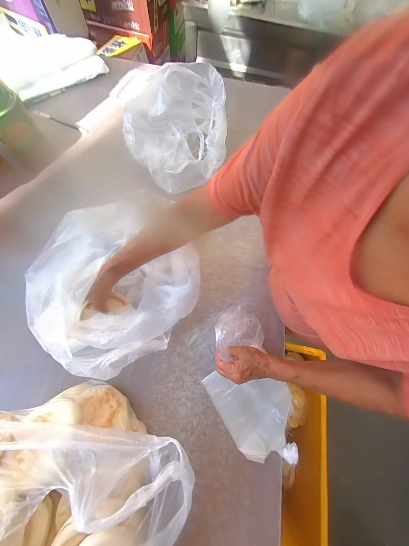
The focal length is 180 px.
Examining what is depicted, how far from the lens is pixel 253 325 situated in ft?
1.562

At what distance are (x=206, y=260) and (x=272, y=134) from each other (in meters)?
0.356

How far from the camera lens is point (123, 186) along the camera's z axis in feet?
2.370

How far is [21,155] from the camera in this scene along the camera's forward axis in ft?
2.048

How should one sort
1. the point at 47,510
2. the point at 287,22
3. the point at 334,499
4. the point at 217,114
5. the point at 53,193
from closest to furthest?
the point at 47,510
the point at 217,114
the point at 53,193
the point at 287,22
the point at 334,499

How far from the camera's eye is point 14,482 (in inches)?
9.52

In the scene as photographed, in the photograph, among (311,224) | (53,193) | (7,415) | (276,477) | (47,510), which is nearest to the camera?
(311,224)

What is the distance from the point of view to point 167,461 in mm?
287

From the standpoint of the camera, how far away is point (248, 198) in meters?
0.249

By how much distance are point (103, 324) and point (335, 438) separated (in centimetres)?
220.8

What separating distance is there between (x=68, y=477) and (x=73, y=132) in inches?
35.25

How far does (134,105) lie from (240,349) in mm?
755

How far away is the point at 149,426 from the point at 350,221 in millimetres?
516

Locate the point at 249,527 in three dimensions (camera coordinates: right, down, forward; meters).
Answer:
(0.087, 0.494, 0.358)

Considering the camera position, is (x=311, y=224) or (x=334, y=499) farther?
(x=334, y=499)

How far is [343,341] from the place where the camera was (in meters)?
0.260

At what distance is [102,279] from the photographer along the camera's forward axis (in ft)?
1.166

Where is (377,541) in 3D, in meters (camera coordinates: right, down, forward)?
(1.135, 1.753, 1.206)

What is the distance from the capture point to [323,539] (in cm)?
70.2

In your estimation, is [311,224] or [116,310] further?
[116,310]

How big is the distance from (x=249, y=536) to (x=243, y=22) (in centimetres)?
174.3

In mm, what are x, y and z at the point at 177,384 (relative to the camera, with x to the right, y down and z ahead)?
(-62, 260, 431)

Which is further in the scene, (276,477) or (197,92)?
(197,92)
